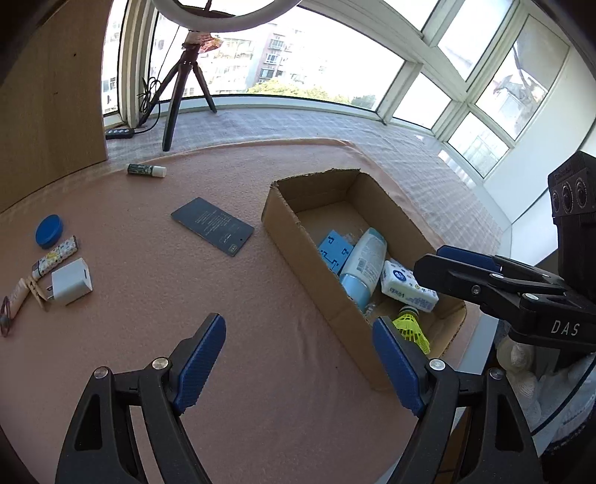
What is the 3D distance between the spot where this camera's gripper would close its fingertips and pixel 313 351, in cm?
11.2

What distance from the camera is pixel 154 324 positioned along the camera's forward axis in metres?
0.180

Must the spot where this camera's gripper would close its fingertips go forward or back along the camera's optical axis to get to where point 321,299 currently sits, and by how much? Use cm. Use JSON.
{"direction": "forward", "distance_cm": 10.2}

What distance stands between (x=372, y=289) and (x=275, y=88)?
588mm

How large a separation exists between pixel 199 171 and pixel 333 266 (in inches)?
9.38

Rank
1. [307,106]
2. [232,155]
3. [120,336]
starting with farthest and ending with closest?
[307,106] > [232,155] > [120,336]

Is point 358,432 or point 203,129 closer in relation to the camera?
point 358,432

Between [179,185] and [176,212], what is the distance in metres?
0.053

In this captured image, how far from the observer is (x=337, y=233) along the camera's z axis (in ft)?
1.042

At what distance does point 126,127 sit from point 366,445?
64.7 cm

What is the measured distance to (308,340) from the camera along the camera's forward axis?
22.5 cm

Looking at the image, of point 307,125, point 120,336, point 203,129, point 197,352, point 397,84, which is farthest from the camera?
point 397,84

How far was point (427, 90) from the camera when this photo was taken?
0.823m

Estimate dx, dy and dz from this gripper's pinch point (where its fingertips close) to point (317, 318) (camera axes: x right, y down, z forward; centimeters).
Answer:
(2.0, 3.5, 11.2)

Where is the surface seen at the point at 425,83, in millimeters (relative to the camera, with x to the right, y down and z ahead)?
(627, -843, 770)

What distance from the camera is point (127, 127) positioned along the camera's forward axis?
0.318 meters

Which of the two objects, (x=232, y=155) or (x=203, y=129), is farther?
(x=203, y=129)

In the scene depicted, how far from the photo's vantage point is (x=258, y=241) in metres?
0.274

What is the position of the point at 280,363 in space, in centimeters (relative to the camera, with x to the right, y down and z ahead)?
(-1.8, 10.6, 20.3)

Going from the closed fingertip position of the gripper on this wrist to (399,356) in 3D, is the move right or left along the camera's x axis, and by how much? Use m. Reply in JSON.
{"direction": "right", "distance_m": 0.040}

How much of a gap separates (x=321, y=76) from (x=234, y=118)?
344 millimetres

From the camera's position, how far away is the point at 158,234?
0.232 metres

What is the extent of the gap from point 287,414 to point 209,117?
1.785ft

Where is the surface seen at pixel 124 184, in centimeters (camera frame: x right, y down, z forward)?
(-25.4, -10.1, 25.0)

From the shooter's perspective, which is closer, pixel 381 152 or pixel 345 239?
pixel 345 239

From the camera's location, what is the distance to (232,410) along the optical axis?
0.163 meters

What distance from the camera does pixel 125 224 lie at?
221 millimetres
